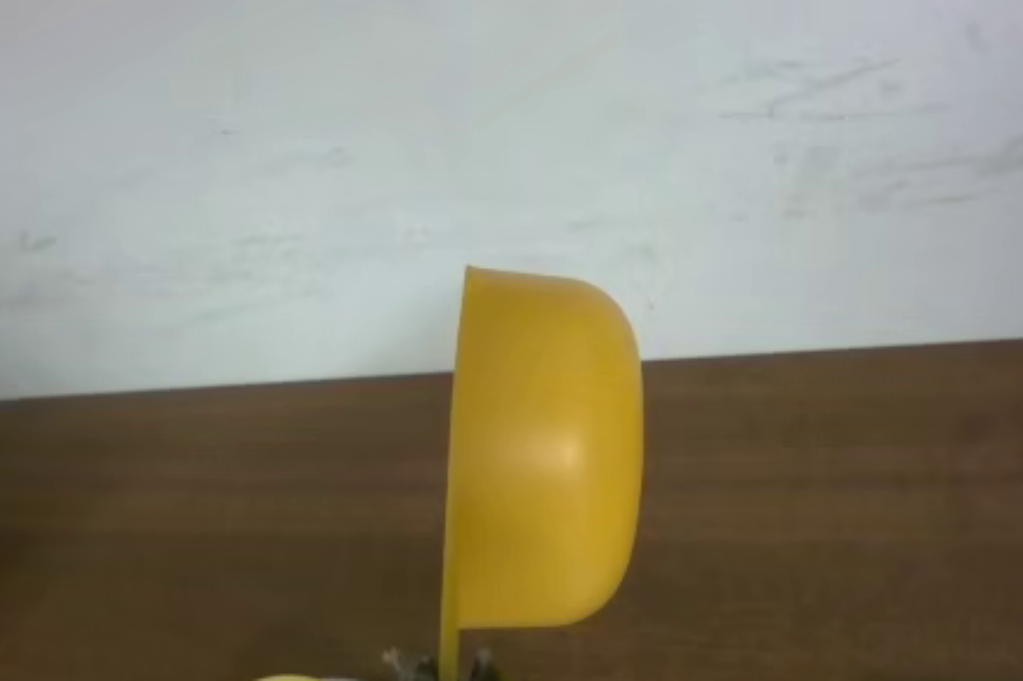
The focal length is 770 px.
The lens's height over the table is 0.418m.
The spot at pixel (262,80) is 0.253m above the table.
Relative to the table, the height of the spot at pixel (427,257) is 0.114m.
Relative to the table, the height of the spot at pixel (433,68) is 0.239m.
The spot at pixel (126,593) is 0.000m above the table.
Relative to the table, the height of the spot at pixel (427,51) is 0.249m.
